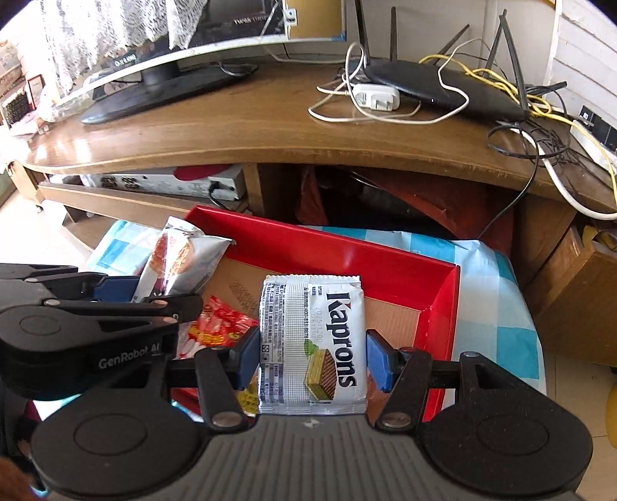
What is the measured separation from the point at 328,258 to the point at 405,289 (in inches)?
3.19

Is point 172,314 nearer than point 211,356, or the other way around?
point 211,356

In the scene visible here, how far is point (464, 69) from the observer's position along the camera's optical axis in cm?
32.8

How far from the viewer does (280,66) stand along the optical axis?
48.6cm

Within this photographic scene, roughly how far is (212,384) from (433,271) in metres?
0.219

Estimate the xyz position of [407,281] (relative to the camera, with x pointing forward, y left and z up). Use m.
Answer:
(0.261, -0.091, -0.013)

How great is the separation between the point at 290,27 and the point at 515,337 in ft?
1.639

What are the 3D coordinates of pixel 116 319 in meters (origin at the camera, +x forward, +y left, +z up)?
(0.094, 0.077, -0.020)

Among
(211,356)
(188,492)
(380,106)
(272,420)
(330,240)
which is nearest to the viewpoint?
(188,492)

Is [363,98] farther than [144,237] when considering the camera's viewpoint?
No

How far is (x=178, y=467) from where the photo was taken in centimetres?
3.9

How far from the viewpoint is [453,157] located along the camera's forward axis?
9.02 inches

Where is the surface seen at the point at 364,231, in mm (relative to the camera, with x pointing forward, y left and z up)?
(334, -63, 44)

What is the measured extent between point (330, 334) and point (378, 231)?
22.6 centimetres

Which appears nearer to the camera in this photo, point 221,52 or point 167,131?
point 167,131

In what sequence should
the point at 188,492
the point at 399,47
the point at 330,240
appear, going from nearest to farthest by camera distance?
the point at 188,492 → the point at 330,240 → the point at 399,47

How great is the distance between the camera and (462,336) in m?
0.252

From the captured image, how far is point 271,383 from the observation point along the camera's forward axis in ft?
0.405

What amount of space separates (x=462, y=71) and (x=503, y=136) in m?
0.179

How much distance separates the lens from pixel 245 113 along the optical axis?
1.035 feet

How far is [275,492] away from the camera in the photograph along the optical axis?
0.120 feet

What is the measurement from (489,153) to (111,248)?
514 mm

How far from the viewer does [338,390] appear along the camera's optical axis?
0.401ft
